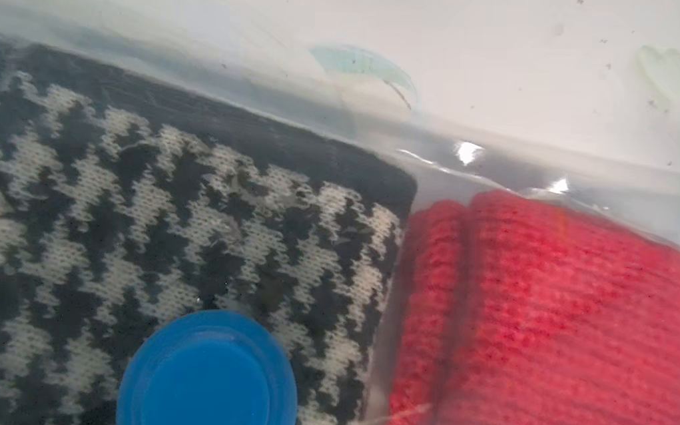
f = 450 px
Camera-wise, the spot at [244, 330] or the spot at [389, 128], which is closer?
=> the spot at [244, 330]
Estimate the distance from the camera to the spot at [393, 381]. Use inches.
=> 6.0 inches
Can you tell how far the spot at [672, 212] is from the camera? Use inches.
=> 9.6 inches
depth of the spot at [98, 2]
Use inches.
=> 7.5 inches
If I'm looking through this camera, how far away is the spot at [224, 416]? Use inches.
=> 4.5 inches
